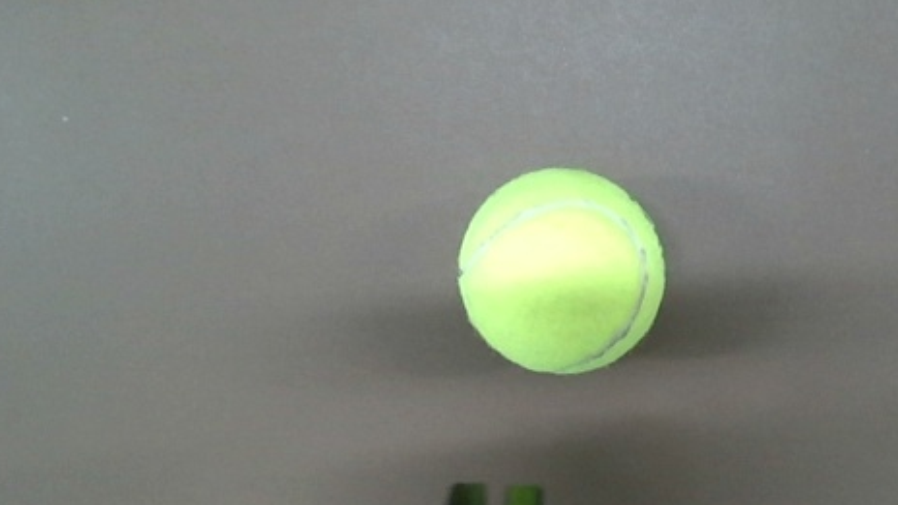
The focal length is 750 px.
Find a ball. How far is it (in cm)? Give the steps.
Location: (558, 269)
Endpoints: (487, 199), (634, 345)
Apparent size = √((634 - 487)² + (345 - 199)²) = 207 px
Physical size ≈ 6.4 cm
Depth = focal length · physical size / apparent size = 750 · 6.4 / 207 = 23.2 cm
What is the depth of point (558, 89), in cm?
26.9
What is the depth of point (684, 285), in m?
0.271
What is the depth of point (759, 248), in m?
0.267
